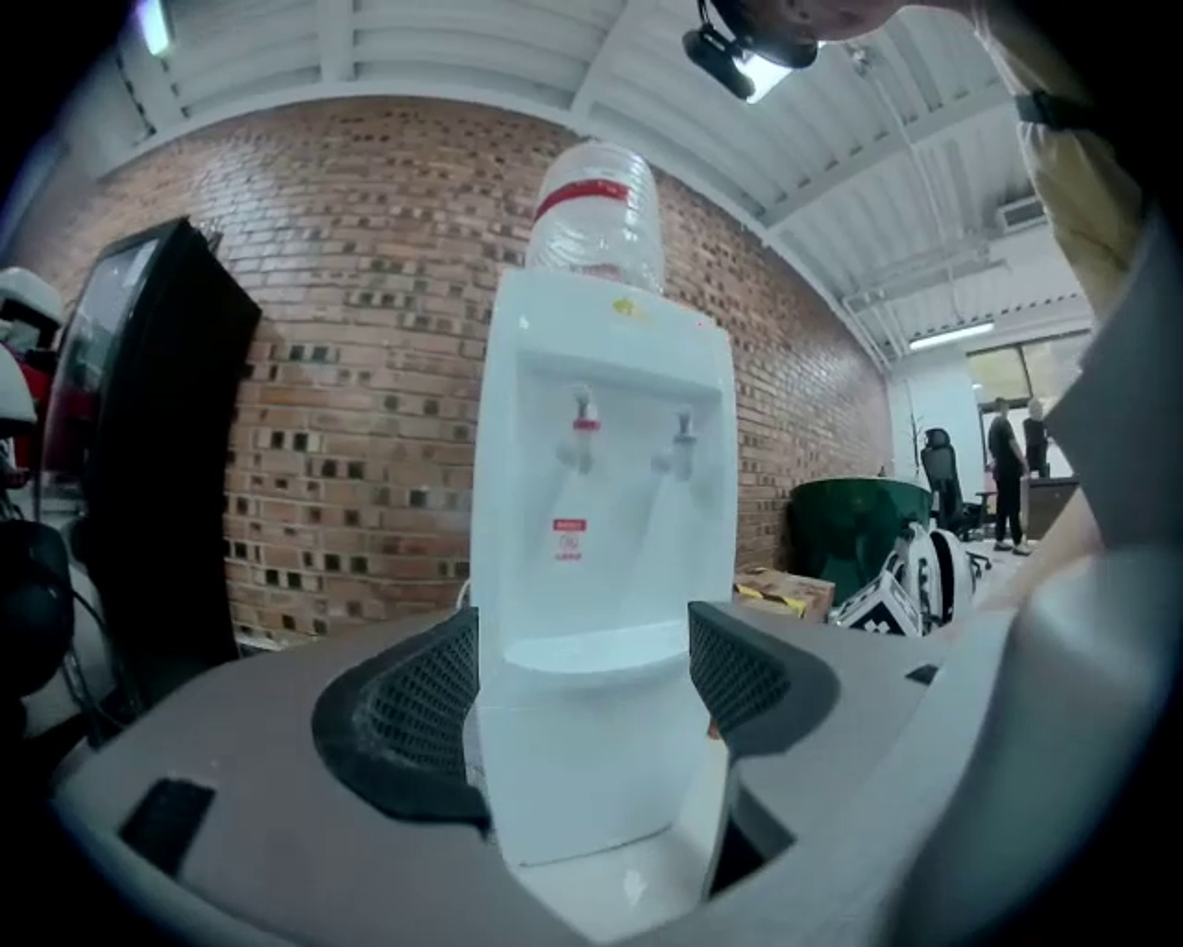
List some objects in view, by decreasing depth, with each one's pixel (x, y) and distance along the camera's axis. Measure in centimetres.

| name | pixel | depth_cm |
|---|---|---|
| cardboard box | [810, 600] | 66.0 |
| white water dispenser | [607, 472] | 28.9 |

